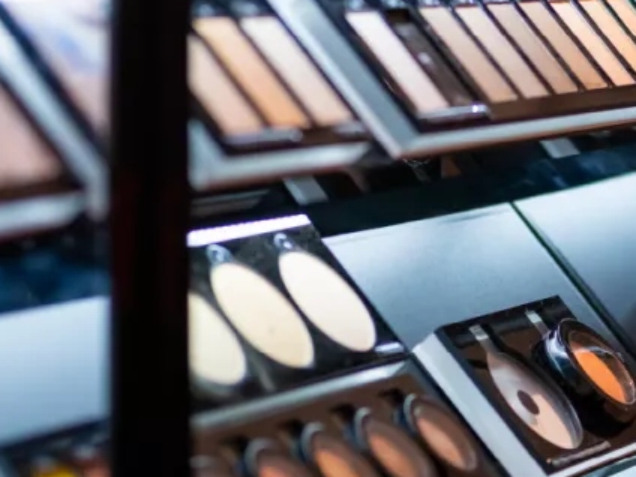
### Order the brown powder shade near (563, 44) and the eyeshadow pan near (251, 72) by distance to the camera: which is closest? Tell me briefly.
the eyeshadow pan

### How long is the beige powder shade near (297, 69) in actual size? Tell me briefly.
I'd put the beige powder shade near (297, 69) at 2.5 inches.

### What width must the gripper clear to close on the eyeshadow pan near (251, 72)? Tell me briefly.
It measures about 0.6 inches.

